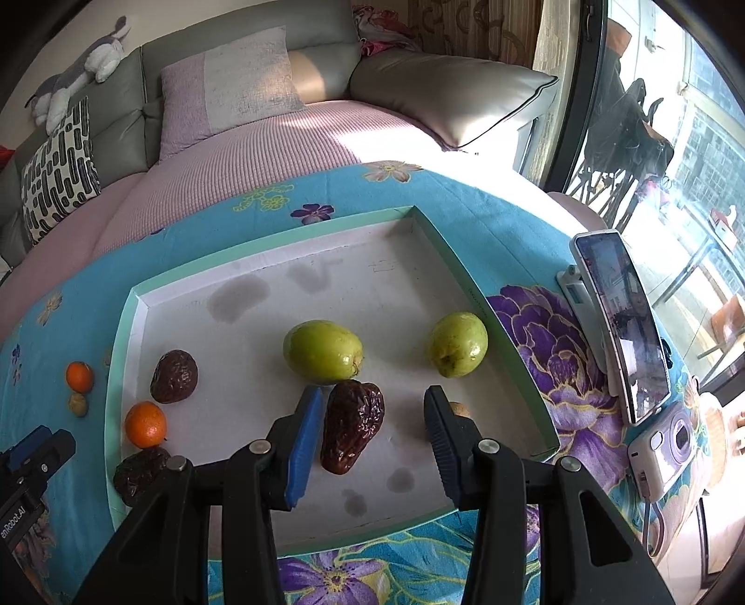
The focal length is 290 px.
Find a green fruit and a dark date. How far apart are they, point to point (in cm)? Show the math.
Green fruit: pixel (319, 349), depth ≈ 15.9 cm
Dark date: pixel (355, 410), depth ≈ 14.3 cm
Gap across the image ≈ 3.7 cm
Depth gap = 15.9 - 14.3 = 1.6 cm
Total distance = √(gap across the image² + depth gap²) = √(3.7² + 1.6²) = 4.0 cm
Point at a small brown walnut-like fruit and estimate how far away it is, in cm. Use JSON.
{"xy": [174, 379], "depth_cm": 15.7}
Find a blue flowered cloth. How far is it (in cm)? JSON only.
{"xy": [513, 252], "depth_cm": 24.6}
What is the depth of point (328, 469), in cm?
14.1
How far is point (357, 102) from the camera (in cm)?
60.8
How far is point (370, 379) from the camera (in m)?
0.184
